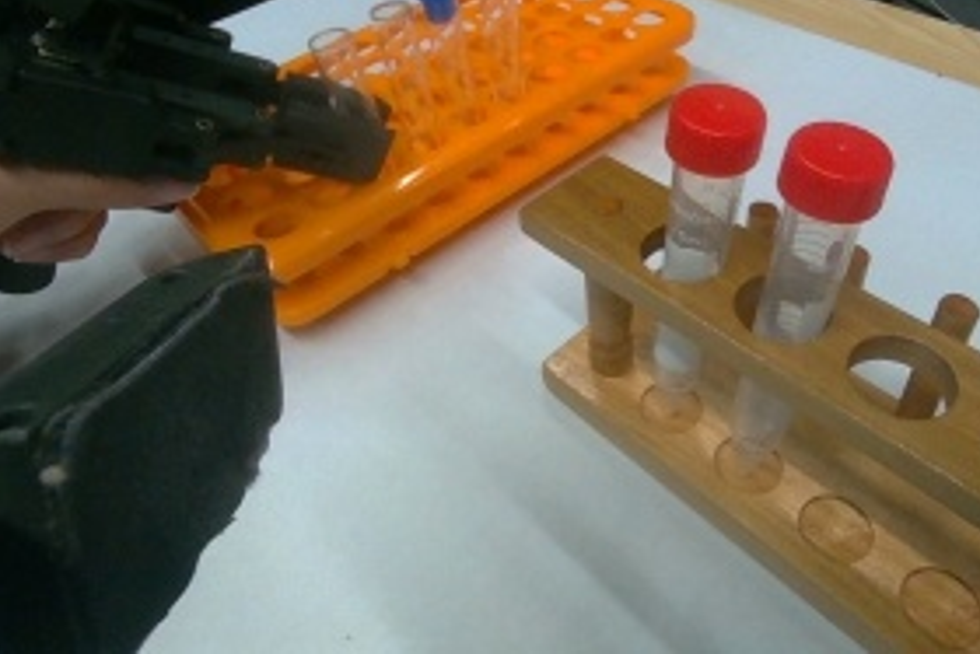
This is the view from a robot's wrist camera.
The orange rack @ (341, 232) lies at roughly 11 in from the camera.
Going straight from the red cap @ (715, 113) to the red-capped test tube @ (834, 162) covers 1 in.
